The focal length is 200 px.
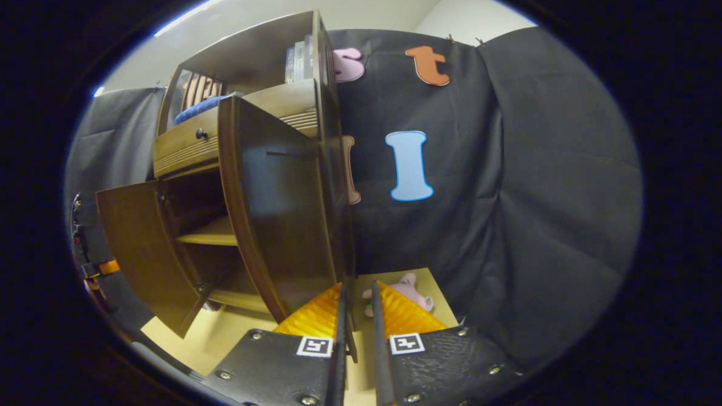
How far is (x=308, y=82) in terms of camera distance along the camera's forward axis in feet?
0.977

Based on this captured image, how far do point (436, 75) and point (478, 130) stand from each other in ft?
1.083

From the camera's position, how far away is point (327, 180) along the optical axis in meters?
0.360

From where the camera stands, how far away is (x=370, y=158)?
69.7 cm

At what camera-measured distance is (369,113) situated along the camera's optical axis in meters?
0.661

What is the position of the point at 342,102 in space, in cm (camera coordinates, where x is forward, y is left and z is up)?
(64.4, 6.9, 43.6)

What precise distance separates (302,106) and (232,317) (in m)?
0.785

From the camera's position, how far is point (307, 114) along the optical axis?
12.27 inches

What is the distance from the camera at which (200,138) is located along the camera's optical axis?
294 millimetres

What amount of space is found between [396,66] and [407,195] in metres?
0.639

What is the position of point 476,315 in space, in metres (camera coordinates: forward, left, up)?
(0.767, -0.661, -0.715)

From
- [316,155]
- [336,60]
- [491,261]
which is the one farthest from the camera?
[491,261]

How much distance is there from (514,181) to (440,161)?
348mm

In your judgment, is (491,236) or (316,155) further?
(491,236)

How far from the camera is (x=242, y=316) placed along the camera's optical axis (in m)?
0.482

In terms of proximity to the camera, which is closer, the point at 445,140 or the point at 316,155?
the point at 316,155

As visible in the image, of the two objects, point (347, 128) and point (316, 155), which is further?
point (347, 128)

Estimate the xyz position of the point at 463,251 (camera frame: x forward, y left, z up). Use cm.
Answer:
(79.3, -48.3, -25.6)

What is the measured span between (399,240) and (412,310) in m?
0.698

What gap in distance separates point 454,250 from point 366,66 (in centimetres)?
99.6

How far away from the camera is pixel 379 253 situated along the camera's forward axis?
78.1cm

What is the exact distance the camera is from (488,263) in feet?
2.547

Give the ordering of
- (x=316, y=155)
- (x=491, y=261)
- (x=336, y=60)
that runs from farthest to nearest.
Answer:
(x=491, y=261) → (x=336, y=60) → (x=316, y=155)
